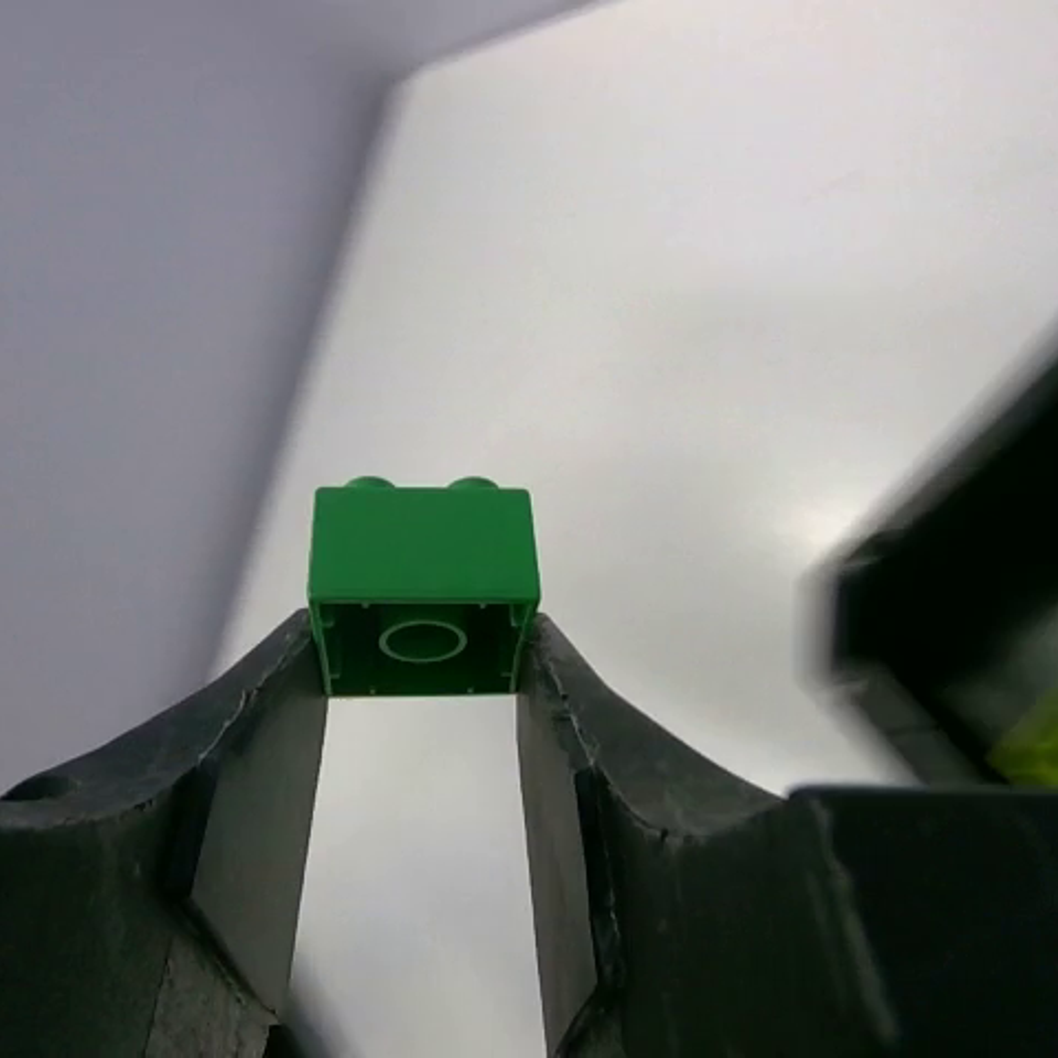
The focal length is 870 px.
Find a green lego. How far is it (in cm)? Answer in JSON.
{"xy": [424, 574], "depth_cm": 12.2}
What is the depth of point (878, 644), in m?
0.287
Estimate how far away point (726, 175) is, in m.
0.443
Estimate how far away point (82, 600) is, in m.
0.794
